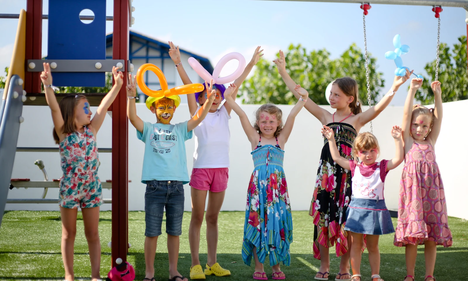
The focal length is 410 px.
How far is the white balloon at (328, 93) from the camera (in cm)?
592.6
